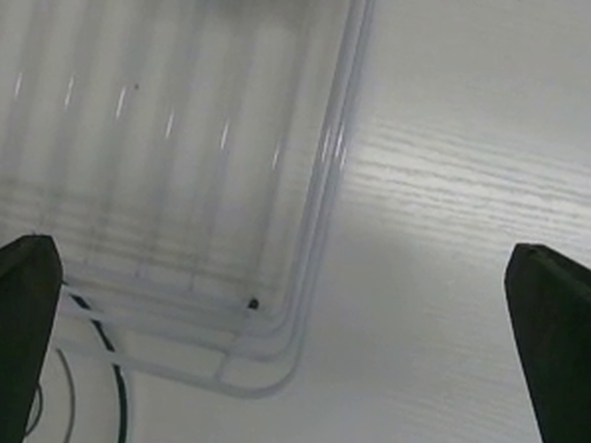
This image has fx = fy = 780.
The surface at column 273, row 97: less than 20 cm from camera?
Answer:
no
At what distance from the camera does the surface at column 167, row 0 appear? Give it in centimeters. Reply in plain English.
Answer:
43.7 cm from the camera.
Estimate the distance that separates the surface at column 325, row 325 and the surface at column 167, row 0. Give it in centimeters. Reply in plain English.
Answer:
20.3 cm
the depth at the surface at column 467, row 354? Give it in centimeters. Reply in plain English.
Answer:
I'd say 42.7 cm.
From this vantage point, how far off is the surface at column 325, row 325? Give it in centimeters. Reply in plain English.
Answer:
Roughly 43.3 cm from the viewpoint.
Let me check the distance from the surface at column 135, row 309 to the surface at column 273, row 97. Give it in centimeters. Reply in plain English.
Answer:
14.1 cm or so.
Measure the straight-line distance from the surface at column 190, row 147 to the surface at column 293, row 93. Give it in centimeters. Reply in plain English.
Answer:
I get 6.5 cm.
